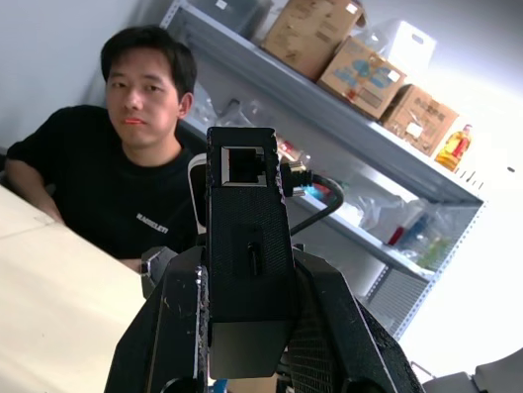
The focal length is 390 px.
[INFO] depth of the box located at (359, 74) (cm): 139
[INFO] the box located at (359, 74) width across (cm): 26
